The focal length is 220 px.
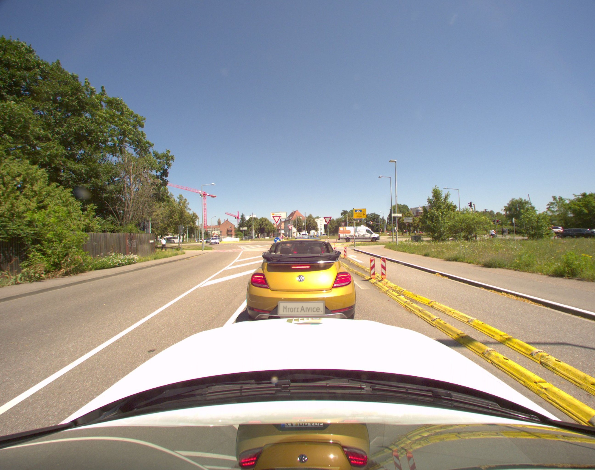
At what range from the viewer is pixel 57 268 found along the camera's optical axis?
10.1 m

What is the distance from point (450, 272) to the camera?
7938 millimetres

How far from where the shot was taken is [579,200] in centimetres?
4314

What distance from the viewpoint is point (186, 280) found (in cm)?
817

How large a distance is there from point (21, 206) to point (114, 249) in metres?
4.72

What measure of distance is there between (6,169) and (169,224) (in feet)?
86.6

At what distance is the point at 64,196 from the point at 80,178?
15.4 ft

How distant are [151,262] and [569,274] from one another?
19.7 metres

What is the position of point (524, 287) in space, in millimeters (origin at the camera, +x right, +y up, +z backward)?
(5573, -1333, -5574)

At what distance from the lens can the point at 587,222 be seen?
45.4 meters

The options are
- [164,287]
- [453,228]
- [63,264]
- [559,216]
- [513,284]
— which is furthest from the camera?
[559,216]

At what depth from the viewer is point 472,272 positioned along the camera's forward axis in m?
7.59

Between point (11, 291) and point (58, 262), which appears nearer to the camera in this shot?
point (11, 291)

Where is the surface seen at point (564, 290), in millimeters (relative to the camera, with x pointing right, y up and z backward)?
(6049, -1289, -5119)

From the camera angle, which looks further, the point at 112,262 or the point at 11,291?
the point at 112,262

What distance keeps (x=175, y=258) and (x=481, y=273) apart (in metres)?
19.2

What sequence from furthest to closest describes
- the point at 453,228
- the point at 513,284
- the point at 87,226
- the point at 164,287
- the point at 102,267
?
the point at 453,228, the point at 87,226, the point at 102,267, the point at 164,287, the point at 513,284

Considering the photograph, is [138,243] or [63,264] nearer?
[63,264]

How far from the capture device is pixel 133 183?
58.5ft

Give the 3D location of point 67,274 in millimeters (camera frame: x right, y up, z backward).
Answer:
(-10826, -1867, -10300)

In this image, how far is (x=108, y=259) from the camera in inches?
515

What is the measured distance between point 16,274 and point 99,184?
27.7ft

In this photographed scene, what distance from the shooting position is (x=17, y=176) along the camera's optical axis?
10952 mm
